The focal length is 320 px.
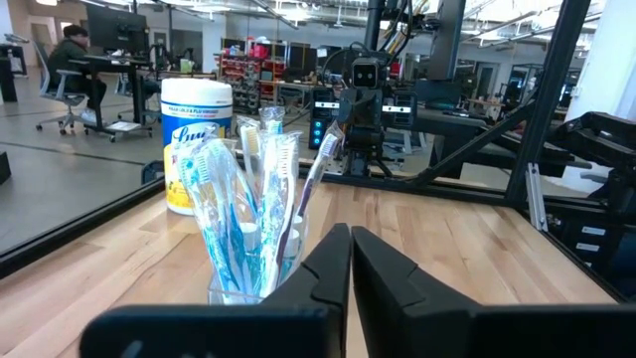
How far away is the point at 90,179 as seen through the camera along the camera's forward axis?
2290 mm

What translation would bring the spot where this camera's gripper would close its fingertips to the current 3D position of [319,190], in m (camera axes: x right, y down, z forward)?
(-0.012, -0.005, 0.426)

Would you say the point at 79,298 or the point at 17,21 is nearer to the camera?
the point at 79,298

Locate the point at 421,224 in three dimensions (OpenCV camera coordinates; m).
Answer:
(0.143, 0.060, 0.456)

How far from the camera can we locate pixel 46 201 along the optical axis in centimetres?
196.9

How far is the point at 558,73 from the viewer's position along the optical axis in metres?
0.600

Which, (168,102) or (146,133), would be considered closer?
(168,102)

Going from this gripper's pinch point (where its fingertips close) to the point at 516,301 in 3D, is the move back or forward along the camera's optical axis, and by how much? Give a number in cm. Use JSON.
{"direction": "forward", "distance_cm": 21.5}

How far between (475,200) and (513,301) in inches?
9.93

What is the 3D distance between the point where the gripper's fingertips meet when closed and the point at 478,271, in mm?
317

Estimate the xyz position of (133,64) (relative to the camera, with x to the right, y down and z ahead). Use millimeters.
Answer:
(-2003, -1259, 3412)

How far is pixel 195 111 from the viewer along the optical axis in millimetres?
472

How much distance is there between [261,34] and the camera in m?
4.067

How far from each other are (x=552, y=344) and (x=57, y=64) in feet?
13.799

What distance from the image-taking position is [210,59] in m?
4.146

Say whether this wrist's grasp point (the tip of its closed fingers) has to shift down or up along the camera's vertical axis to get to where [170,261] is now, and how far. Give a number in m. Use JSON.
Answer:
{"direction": "down", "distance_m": 0.068}

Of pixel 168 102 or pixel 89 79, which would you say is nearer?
pixel 168 102

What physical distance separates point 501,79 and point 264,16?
2951mm

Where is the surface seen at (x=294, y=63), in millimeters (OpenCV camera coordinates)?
(-316, -1433, 3881)

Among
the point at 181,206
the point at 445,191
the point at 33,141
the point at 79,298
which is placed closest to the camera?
the point at 79,298

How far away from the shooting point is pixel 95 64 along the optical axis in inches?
125.13

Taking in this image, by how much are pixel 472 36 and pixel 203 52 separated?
3.282m

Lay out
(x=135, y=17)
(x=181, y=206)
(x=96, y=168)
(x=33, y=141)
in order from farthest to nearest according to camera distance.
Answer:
(x=135, y=17), (x=33, y=141), (x=96, y=168), (x=181, y=206)

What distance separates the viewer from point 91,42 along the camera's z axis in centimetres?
317.7

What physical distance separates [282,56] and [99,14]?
1.915 m

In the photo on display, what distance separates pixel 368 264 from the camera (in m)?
0.081

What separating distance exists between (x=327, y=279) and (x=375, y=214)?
1.365 feet
